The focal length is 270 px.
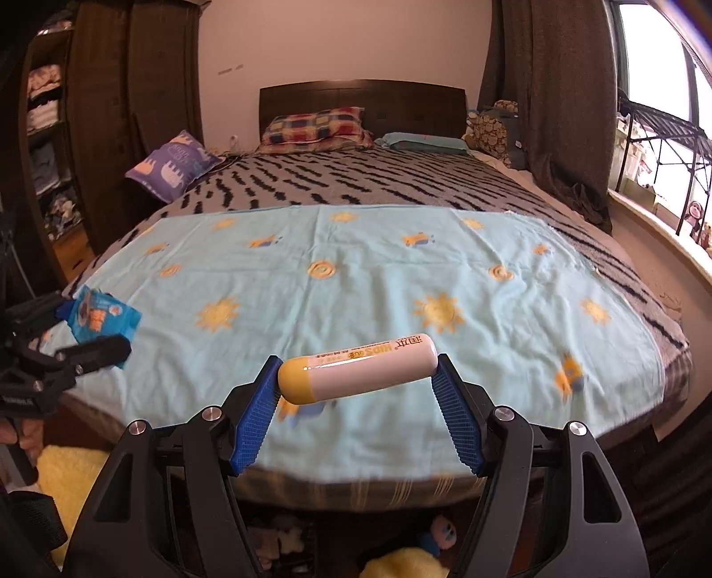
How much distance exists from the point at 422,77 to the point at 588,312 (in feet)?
6.346

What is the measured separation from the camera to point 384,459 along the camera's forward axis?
202mm

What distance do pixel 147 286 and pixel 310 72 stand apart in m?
1.874

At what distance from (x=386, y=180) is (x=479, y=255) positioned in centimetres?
51.9

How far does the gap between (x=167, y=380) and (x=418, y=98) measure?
80.04 inches

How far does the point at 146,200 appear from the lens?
118.9 cm

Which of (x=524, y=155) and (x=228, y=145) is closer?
(x=524, y=155)

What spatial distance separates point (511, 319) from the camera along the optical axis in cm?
30.2

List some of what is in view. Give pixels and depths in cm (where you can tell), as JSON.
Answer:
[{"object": "yellow cap", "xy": [295, 381], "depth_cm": 10.1}, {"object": "packet", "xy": [103, 318]}, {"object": "wardrobe", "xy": [111, 111]}]

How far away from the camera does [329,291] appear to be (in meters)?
0.357

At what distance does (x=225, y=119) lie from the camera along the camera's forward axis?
1.626 m

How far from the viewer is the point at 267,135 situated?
1.417 m

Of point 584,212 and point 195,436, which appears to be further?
point 584,212

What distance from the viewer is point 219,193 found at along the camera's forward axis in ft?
2.772

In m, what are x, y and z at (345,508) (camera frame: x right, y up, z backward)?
(-0.011, -0.239, -0.234)

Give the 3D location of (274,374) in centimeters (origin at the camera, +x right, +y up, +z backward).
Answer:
(-3.2, -3.2, -10.2)

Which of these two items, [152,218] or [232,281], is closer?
[232,281]

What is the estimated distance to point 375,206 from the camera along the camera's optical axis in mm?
626
